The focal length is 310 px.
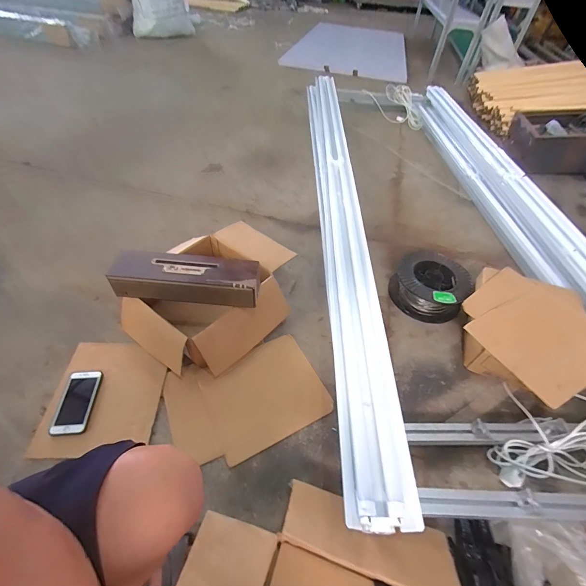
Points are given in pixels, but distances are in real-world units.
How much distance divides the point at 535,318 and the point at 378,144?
4.767ft

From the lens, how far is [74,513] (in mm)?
302

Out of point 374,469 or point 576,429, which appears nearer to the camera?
point 374,469

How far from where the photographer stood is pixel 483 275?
100.6cm

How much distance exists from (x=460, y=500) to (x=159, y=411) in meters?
0.676

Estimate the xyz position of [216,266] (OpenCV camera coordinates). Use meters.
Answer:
(-0.204, -0.071, 0.838)

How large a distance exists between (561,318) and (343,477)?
0.790 meters

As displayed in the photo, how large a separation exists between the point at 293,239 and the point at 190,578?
1.014 meters

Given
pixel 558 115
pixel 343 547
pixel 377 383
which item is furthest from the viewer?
pixel 558 115

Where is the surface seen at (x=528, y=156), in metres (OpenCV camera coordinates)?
(1.368, -0.796, 1.826)

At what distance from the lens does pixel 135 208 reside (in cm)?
149.2

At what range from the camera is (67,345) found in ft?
2.999

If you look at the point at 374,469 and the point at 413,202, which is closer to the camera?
the point at 374,469

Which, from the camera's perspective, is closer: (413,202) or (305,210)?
(305,210)

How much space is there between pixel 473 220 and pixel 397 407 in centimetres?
117.1

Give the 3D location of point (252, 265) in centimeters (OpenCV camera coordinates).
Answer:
(-10.5, -7.2, 82.3)

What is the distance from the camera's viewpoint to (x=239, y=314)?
33.10 inches

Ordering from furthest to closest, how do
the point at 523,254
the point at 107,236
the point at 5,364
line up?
1. the point at 107,236
2. the point at 523,254
3. the point at 5,364

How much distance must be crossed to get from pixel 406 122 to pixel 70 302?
2315 millimetres

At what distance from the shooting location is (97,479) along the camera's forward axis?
31.9cm

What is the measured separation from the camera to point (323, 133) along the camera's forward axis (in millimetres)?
1608

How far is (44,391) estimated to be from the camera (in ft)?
2.759

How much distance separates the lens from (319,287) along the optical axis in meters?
1.090
